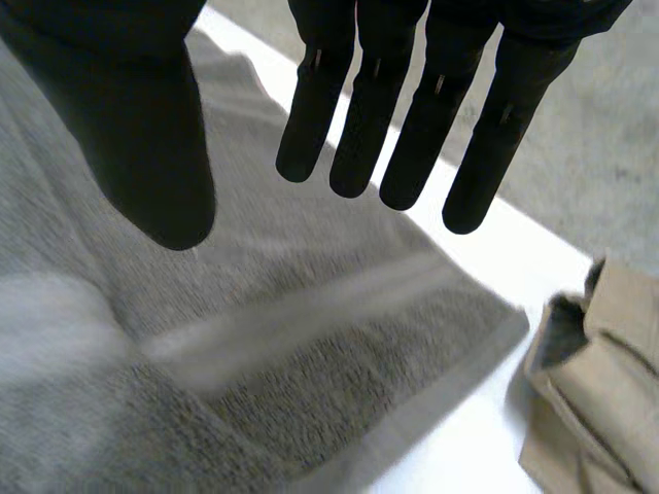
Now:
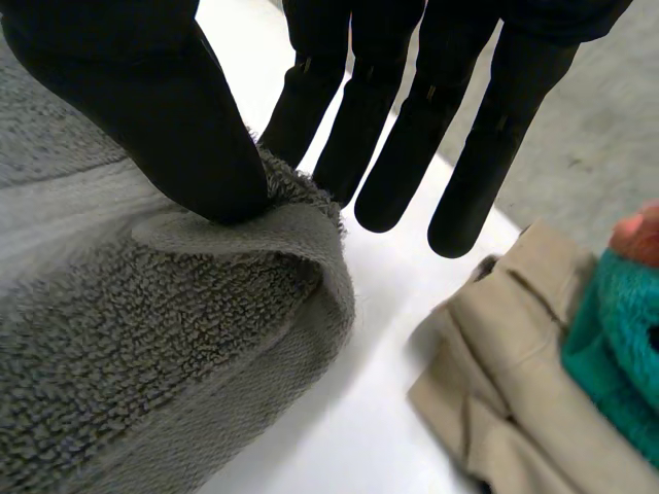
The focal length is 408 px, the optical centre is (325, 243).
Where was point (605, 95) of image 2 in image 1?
[645, 105]
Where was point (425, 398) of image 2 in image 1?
[538, 464]
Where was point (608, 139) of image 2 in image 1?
[654, 147]
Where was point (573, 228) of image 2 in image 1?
[629, 239]
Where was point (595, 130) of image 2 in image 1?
[639, 140]
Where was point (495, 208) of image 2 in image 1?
[544, 227]
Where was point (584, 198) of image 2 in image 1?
[637, 207]
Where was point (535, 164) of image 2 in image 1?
[580, 179]
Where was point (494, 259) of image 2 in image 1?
[565, 297]
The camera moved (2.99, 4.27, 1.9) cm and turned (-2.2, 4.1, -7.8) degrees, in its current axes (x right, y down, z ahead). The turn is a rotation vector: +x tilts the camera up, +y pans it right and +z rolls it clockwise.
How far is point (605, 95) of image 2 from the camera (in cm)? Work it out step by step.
Match in image 1: (645, 105)
Lens distortion: small
Without the rotation = (645, 105) rotated by (2.2, -4.1, 7.8) degrees = (619, 136)
Parallax in y = 136 - 95 = 41 px
Pixels from centre = 136 - 243 = -107 px
Depth = (focal length * move down - pixels from centre * move ahead) / parallax = (408 * 4.27 - (-107) * 1.9) / 41 = (1742.16 - (-203.3)) / 41 = 1945.46 / 41 = 47.5 cm
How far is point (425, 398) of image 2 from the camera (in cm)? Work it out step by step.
Match in image 1: (538, 464)
Lens distortion: small
Without the rotation = (538, 464) rotated by (2.2, -4.1, 7.8) degrees = (470, 461)
Parallax in y = 461 - 398 = 63 px
Pixels from centre = 461 - 243 = 218 px
Depth = (focal length * move down - pixels from centre * move ahead) / parallax = (408 * 4.27 - 218 * 1.9) / 63 = (1742.16 - 414.2) / 63 = 1327.96 / 63 = 21.1 cm
